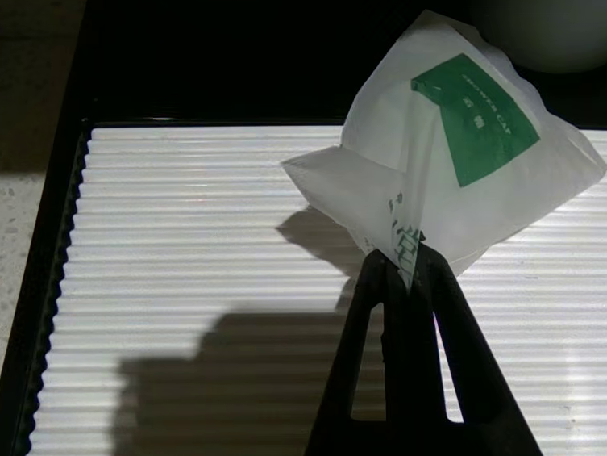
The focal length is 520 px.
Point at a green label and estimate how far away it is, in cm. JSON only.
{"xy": [490, 131], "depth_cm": 12.8}
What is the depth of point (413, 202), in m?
0.122
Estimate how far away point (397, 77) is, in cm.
13.1
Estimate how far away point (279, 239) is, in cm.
15.2
